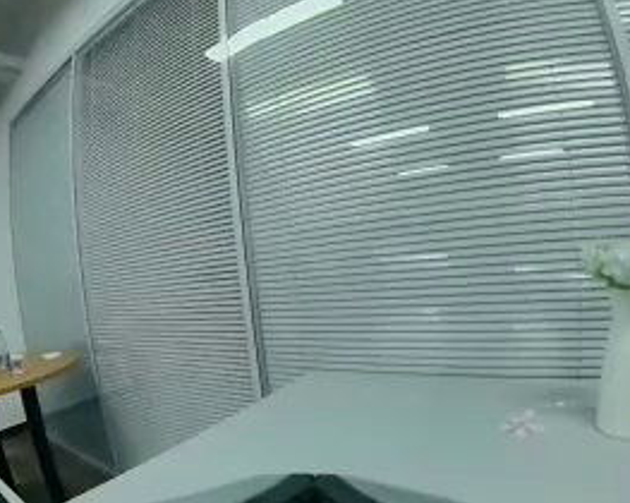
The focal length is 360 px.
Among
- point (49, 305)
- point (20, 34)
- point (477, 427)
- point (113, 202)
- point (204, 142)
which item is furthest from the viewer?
point (20, 34)

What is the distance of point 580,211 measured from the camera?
0.733 meters

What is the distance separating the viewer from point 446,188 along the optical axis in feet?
2.906

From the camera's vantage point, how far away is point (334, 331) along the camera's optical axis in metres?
1.040

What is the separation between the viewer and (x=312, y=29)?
1.059 metres

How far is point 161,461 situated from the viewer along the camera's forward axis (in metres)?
0.550

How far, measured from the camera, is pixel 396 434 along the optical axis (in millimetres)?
588

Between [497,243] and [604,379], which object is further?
[497,243]

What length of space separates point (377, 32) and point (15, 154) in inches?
106.18

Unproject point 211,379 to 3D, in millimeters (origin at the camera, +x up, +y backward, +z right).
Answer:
(-479, -1275, -391)

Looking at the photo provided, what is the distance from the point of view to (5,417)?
2.132 m

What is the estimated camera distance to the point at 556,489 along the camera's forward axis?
1.154ft

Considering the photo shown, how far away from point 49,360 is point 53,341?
572mm

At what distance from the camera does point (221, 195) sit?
1.229 m

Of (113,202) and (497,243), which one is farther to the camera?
(113,202)

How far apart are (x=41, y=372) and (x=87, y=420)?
2.397 feet

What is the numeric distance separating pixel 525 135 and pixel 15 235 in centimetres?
304.0

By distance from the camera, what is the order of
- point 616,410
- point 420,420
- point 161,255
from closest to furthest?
point 616,410 → point 420,420 → point 161,255

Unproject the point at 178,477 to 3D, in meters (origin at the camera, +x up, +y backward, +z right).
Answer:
(-0.358, -0.489, -0.220)

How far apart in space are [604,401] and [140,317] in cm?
159.6

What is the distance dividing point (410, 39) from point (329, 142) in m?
0.367

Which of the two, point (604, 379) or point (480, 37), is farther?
point (480, 37)

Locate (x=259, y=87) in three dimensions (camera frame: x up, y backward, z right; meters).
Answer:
(0.546, -1.152, -0.181)
